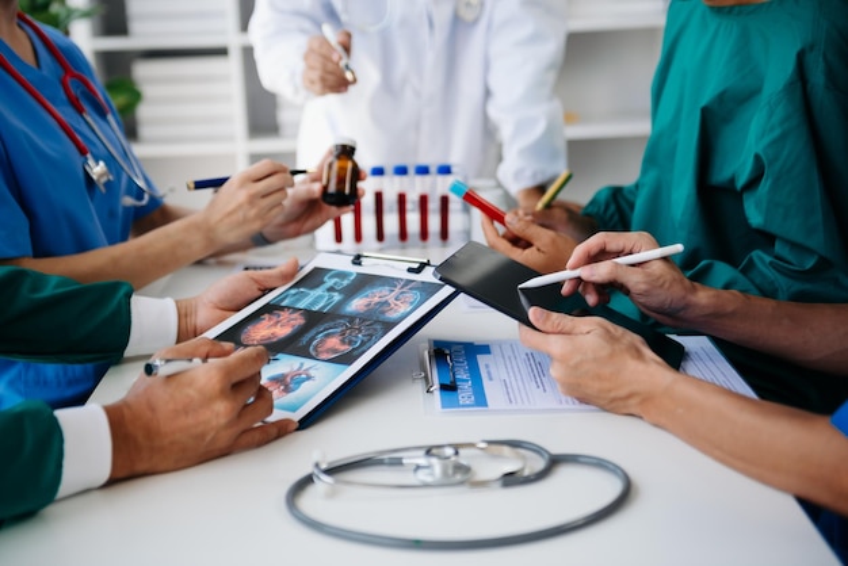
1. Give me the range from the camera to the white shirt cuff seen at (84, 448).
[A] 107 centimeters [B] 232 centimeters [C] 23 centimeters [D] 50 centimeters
A
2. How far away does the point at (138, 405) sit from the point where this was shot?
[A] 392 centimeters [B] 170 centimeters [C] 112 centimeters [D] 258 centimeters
C
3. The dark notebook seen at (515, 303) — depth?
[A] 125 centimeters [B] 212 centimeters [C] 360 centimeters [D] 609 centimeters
A
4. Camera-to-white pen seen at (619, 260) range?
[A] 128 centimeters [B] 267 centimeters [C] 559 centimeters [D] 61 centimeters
A
